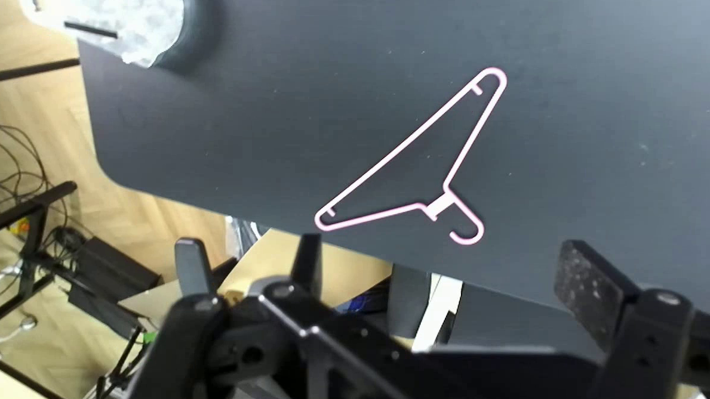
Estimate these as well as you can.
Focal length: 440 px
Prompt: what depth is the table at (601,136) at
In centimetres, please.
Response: Roughly 60.2 cm

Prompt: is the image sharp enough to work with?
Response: Yes, it's a bit soft and grainy, but the main shapes are clear.

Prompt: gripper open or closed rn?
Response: It's open, with the fingers spread wide apart.

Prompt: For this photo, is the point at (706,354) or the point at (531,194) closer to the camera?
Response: The point at (706,354)

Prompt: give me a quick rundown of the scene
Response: A pink clothes hanger lies on a dark tabletop, with a whitish, translucent item near the top left corner. Black gripper parts fill the bottom edge of the view. Past the table edge there's a light wooden floor with cables and black equipment on the left.

